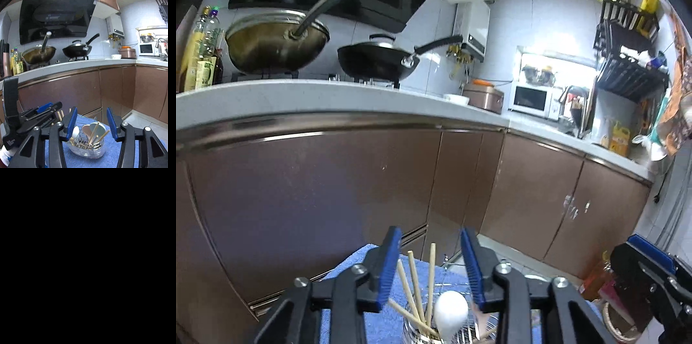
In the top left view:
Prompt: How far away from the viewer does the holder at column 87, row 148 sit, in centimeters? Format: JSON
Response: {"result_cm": 18.5}

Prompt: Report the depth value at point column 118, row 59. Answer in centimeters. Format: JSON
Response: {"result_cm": 63.5}

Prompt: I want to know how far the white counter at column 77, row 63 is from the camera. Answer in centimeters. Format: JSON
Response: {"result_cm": 47.0}

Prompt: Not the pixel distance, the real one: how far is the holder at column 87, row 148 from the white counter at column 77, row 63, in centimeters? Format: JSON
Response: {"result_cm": 43.3}

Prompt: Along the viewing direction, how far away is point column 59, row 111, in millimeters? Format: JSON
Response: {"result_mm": 468}

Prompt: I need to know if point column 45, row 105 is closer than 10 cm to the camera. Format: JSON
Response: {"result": false}

